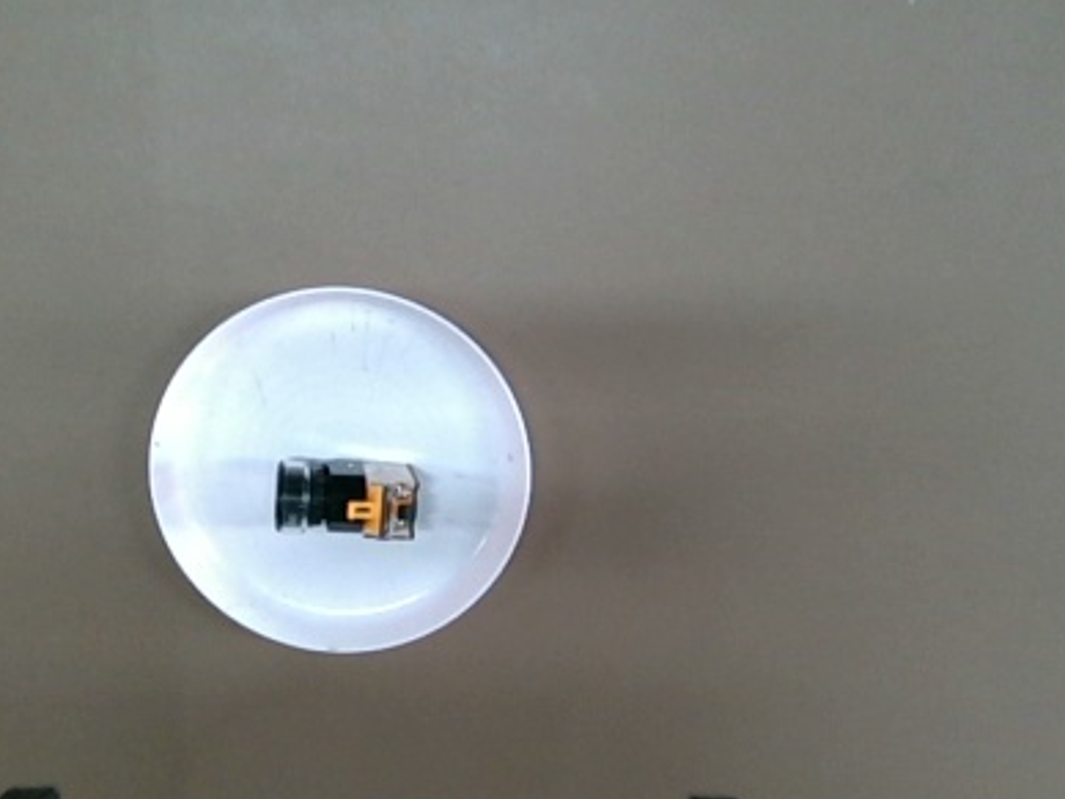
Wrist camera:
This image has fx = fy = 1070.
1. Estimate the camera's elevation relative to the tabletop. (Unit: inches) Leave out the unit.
20.2
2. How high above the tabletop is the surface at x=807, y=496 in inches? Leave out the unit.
0.0
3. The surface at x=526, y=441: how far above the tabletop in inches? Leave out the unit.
0.7
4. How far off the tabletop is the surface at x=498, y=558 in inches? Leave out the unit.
0.6
